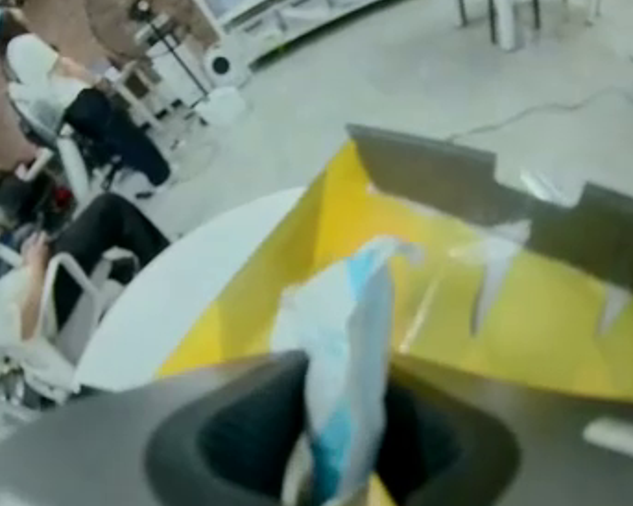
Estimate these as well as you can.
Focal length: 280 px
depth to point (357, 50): 1.80 m.
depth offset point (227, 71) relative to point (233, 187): 0.65 m.
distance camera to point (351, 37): 1.95 m.
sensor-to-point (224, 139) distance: 1.95 m.
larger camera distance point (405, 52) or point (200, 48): Point (200, 48).
